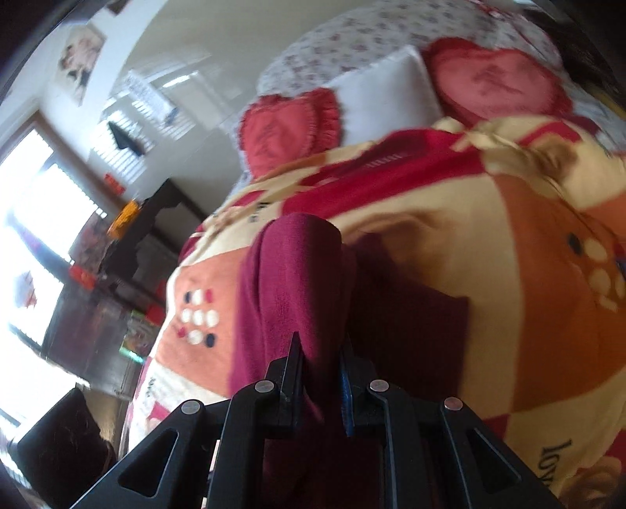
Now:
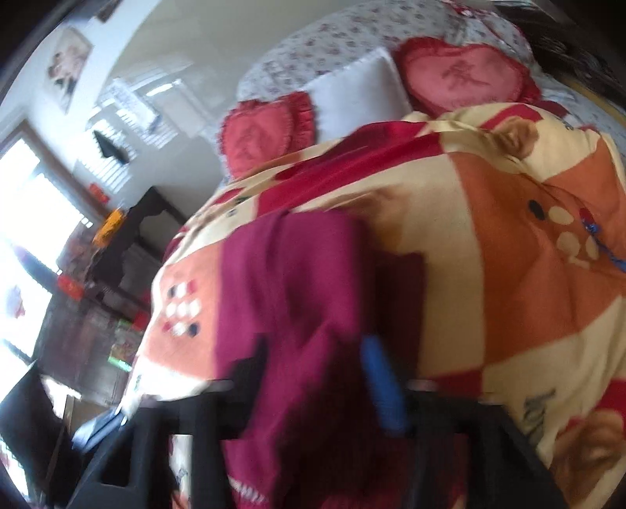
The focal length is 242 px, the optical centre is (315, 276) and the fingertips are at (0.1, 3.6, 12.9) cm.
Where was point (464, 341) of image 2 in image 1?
[497, 389]
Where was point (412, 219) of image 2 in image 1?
[455, 251]
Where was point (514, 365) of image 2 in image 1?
[539, 415]
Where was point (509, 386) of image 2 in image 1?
[531, 435]
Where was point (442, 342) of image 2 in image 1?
[477, 390]
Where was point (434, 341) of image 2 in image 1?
[469, 388]
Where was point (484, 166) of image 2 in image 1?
[528, 193]
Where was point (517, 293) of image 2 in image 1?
[553, 340]
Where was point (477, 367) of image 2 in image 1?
[505, 415]
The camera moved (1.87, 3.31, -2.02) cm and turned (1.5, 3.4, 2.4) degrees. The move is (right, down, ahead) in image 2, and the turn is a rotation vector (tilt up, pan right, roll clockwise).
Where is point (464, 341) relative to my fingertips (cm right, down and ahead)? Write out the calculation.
In image 1: (497, 389)
Lens distortion: too large to triangulate
Estimated depth ~ 16.2 cm
Right of the camera ~ 11.9 cm
Down from the camera ~ 5.2 cm
Offset = (right, down, depth) - fingertips = (11.9, 5.2, 16.2) - (0.1, 3.6, 12.9) = (11.8, 1.6, 3.3) cm
Between the fingers? no
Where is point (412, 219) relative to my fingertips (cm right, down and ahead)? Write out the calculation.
In image 1: (455, 251)
Lens distortion: significant, but it mostly cancels in the depth
Without the rotation = (455, 251) rotated by (-1.5, -3.4, -2.4) degrees = (435, 253)
Disparity in y = 253 - 219 = 34 px
Pixels from centre = 253 - 276 = -23 px
Depth = (focal length * move down - pixels from centre * move ahead) / disparity = (242 * 3.31 - (-23) * (-2.02)) / 34 = (801.02 - 46.46) / 34 = 754.56 / 34 = 22.2 cm
Right of the camera ~ 9.7 cm
Down from the camera ~ -5.7 cm
Offset = (right, down, depth) - fingertips = (9.7, -5.7, 22.2) - (0.1, 3.6, 12.9) = (9.6, -9.3, 9.3) cm
Between the fingers? no
